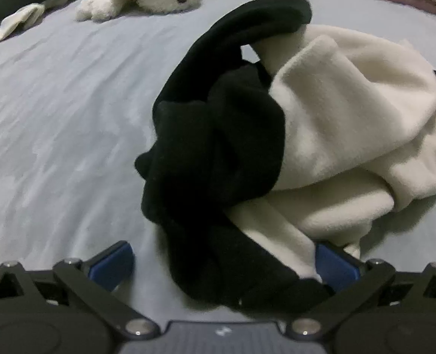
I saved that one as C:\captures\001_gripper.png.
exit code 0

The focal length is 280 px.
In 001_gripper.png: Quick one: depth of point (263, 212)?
132mm
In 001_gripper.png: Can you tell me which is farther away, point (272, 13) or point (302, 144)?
point (272, 13)
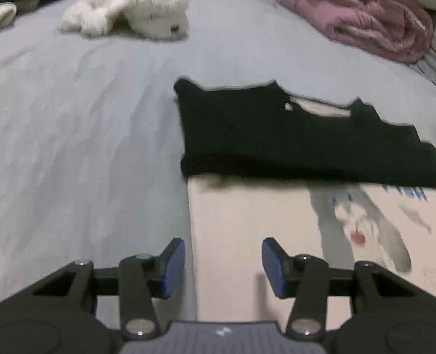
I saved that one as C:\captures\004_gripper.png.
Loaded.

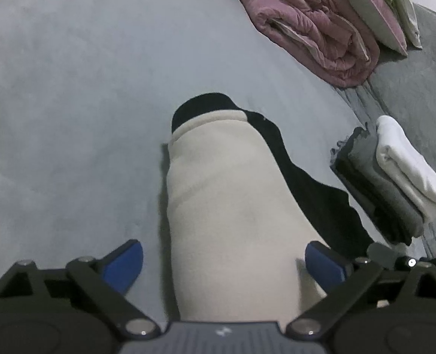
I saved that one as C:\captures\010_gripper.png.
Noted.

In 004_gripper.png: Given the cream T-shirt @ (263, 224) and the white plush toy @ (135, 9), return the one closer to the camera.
the cream T-shirt
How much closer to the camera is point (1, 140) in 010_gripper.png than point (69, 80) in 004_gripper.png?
191mm
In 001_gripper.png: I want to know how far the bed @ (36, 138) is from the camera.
212mm
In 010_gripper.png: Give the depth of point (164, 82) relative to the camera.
260mm
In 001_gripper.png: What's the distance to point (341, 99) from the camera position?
115mm
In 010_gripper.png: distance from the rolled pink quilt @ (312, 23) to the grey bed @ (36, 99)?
876mm
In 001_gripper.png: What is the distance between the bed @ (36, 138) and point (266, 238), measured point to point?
210mm
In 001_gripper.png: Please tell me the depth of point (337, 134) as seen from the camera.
119mm
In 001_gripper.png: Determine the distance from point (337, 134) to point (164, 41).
289mm
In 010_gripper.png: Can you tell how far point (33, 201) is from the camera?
117mm
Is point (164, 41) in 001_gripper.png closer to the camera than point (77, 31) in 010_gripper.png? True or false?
false
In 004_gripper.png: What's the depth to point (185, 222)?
198mm
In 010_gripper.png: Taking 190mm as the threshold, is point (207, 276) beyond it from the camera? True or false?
false
